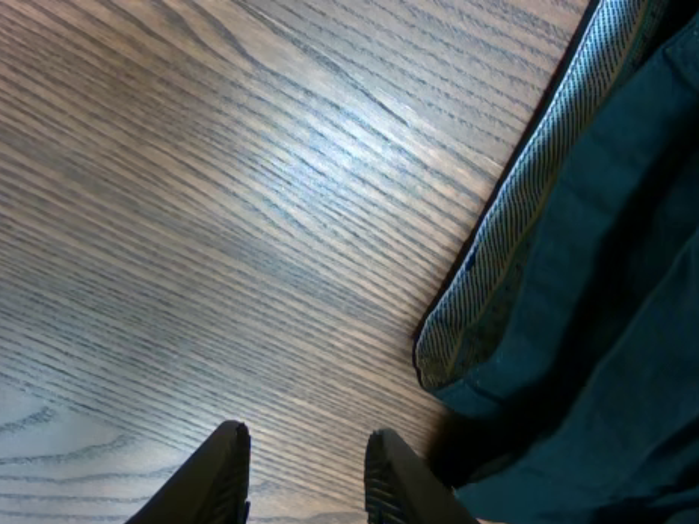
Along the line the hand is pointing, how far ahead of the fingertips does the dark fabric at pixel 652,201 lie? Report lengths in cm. Still 12.1 cm.
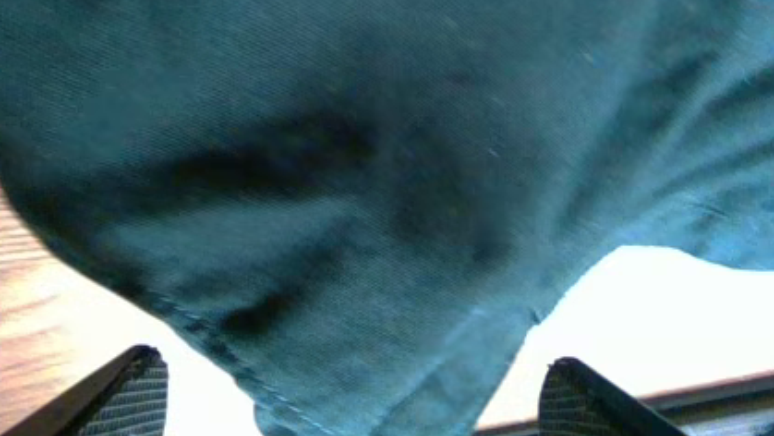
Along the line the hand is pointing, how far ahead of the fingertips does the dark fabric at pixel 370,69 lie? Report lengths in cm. Still 4.5 cm.
